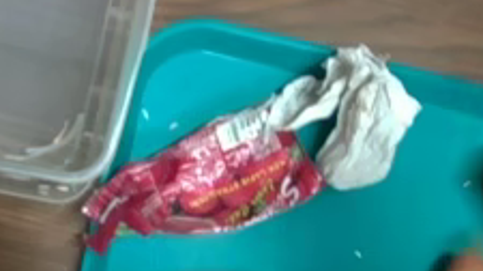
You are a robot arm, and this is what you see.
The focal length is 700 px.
If a level laser beam moves upward across the image from its bottom, which of the red wrapper or the white tissue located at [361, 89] does it cross first? the red wrapper
If the camera had to face away from the white tissue, which way would it rotate, right or left? left
If this picture were projected onto a screen, which side would the white tissue be on for the audience in front: left or right? right
